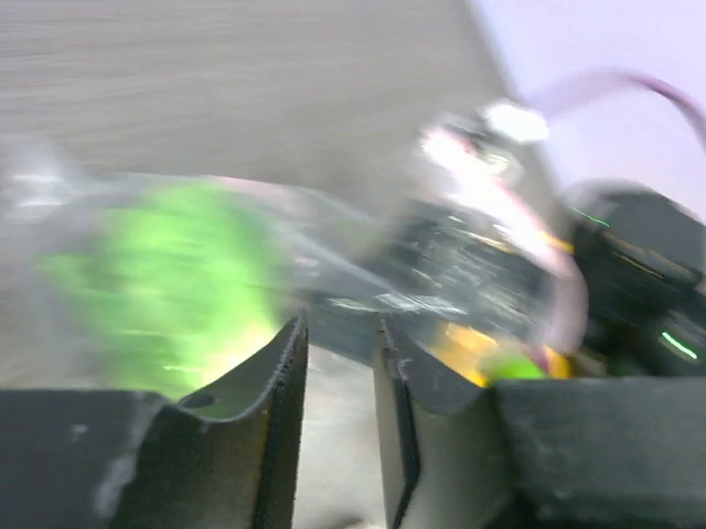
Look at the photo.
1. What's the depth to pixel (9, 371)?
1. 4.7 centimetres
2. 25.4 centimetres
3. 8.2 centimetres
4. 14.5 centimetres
2
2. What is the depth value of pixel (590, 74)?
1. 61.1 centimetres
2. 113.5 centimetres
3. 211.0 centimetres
1
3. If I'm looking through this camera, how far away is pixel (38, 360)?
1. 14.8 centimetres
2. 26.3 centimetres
2
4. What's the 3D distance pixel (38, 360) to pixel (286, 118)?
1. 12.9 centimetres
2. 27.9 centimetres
2
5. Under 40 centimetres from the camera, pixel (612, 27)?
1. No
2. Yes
1
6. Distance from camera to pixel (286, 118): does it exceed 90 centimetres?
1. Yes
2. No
2
